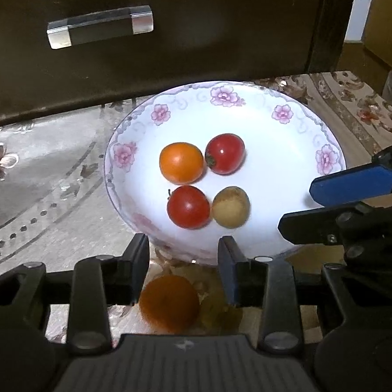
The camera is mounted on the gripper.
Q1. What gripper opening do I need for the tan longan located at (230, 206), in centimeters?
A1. 2.8 centimeters

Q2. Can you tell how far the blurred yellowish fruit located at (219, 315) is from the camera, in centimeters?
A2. 17.0 centimeters

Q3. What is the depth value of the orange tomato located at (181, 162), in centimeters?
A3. 23.7 centimeters

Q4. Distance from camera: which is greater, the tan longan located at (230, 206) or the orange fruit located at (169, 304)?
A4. the tan longan

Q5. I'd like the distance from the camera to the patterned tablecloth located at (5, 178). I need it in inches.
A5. 10.3 inches

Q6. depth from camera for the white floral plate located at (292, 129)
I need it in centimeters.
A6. 27.4 centimeters

